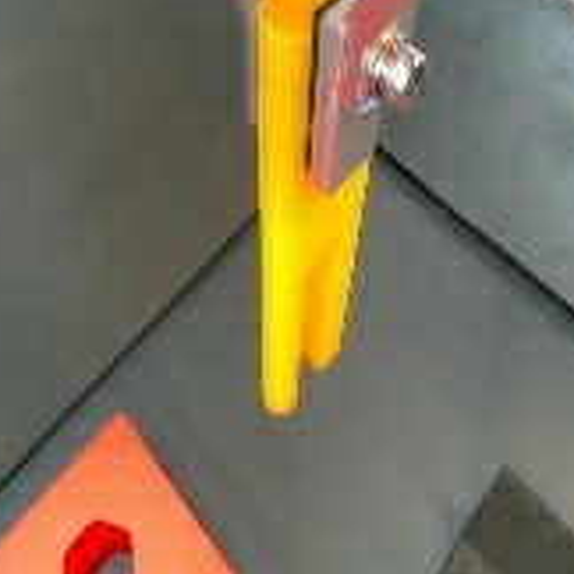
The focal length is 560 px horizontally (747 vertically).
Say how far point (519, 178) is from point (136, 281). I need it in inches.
~10.6 inches
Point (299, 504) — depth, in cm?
~33.2 centimetres
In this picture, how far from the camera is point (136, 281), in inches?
~14.1 inches
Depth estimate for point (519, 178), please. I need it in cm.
~39.2 centimetres
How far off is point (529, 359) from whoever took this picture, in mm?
~377 millimetres
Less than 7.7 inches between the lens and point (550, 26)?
no
